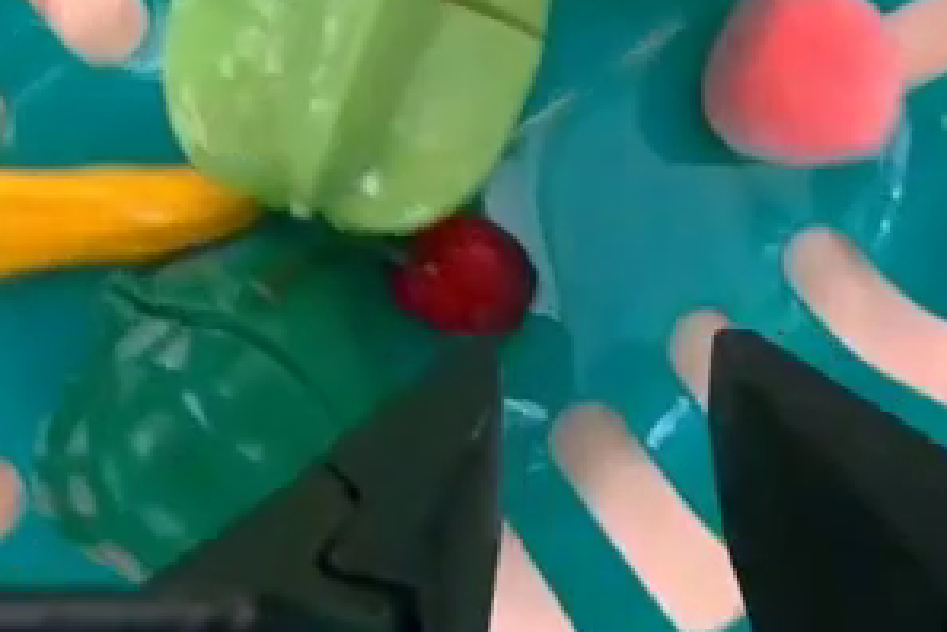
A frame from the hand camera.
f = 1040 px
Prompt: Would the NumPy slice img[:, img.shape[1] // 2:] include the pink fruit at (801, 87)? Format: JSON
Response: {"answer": "yes"}

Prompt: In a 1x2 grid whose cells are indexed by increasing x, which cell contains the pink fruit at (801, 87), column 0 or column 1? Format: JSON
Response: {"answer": "column 1"}

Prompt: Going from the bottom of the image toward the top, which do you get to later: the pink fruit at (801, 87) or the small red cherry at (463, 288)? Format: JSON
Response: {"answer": "the pink fruit"}

